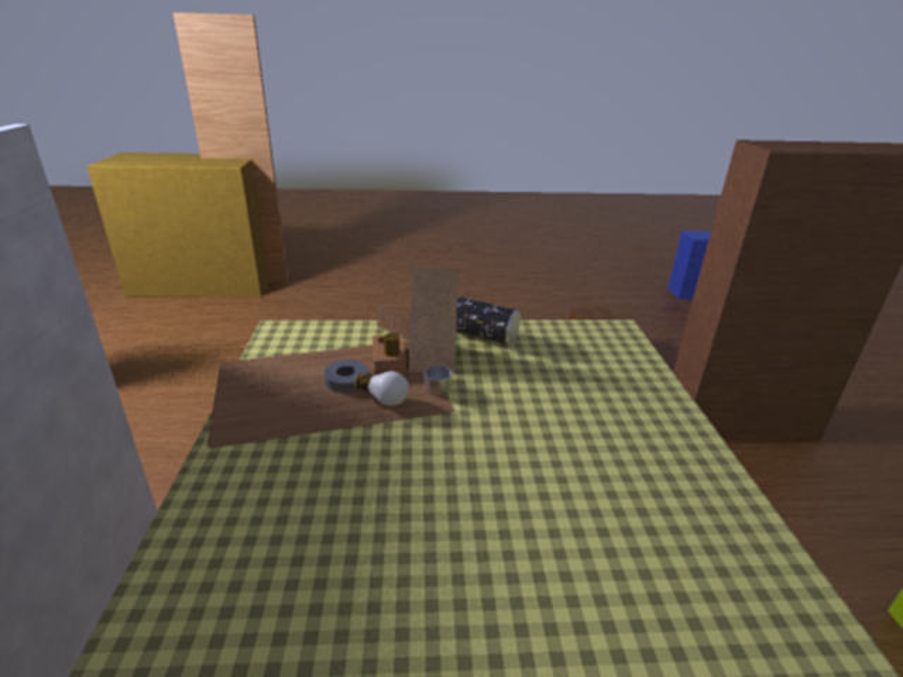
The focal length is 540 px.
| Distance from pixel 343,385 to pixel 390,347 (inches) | 3.9 inches |
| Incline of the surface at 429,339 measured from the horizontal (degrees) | 59 degrees |
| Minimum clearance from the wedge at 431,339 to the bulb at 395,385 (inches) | 2.7 inches |
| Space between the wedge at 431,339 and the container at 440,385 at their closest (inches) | 1.2 inches |
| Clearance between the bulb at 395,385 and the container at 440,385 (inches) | 1.2 inches |
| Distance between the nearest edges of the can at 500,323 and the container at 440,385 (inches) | 5.7 inches |
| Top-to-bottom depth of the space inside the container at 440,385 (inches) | 1.0 inches |
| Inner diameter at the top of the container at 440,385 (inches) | 1.6 inches |
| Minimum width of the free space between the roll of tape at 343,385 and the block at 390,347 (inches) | 0.4 inches |
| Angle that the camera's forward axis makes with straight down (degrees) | 61 degrees |
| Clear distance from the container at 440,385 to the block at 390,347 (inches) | 1.8 inches |
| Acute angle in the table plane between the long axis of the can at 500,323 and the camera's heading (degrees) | 64 degrees |
